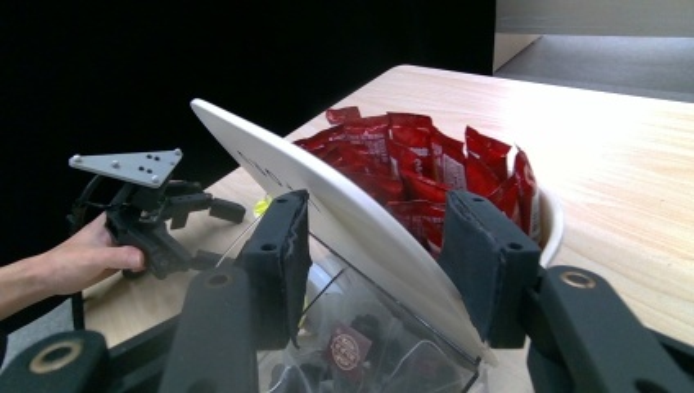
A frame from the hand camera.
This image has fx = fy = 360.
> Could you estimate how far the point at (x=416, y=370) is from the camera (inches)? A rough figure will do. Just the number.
6
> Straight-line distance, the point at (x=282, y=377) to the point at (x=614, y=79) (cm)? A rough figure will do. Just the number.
192
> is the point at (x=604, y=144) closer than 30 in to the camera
Yes.
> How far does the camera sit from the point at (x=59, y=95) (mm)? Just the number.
795
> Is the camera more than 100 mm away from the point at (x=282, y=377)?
Yes.
